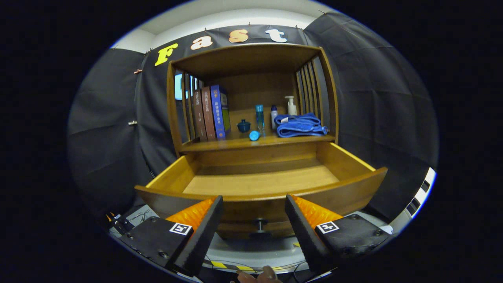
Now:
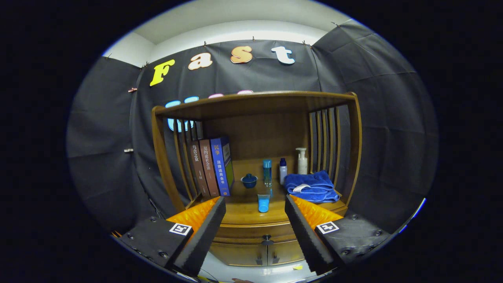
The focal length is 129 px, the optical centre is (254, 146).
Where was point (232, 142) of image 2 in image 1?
[230, 95]
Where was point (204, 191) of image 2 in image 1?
[201, 134]
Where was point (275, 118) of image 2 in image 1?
[266, 75]
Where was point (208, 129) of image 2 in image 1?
[208, 86]
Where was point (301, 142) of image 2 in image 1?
[290, 94]
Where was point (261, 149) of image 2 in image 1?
[254, 99]
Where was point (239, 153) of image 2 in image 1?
[235, 105]
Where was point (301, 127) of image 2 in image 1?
[290, 82]
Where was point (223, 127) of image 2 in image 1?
[221, 83]
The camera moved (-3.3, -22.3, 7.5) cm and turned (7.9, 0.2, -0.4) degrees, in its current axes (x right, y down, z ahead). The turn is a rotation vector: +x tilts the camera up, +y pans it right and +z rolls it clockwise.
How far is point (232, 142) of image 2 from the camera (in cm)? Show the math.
Same point in image 1: (230, 95)
Lens distortion: too large to triangulate
Estimated depth ≈ 64.4 cm
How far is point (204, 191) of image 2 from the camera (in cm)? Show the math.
Same point in image 1: (201, 134)
Lens distortion: too large to triangulate
Estimated depth ≈ 53.3 cm
